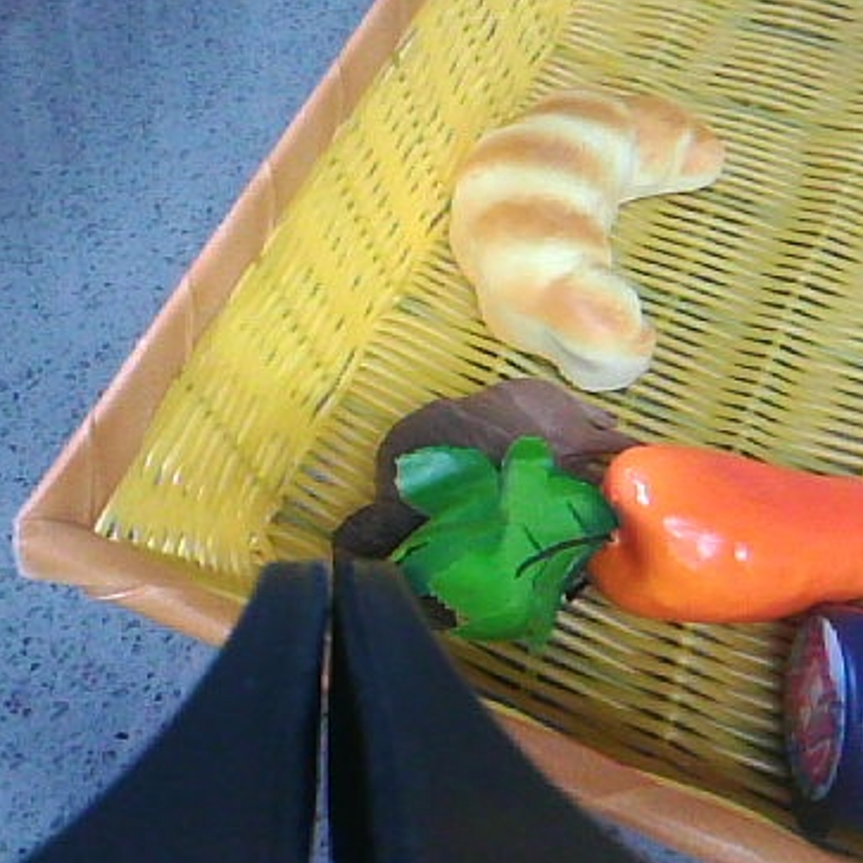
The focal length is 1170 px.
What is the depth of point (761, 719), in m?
0.282
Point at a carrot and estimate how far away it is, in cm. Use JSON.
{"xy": [728, 538], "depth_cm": 26.2}
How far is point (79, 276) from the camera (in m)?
0.375
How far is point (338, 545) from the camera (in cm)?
28.4
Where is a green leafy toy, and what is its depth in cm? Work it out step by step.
Position in the image: (507, 538)
Endpoints: (498, 639), (508, 446)
Size in pixels = √((508 - 498)² + (639 - 446)²) = 193 px
True size ≈ 4.2 cm
Depth = focal length · true size / size in pixels = 1170 · 4.2 / 193 = 25.5 cm
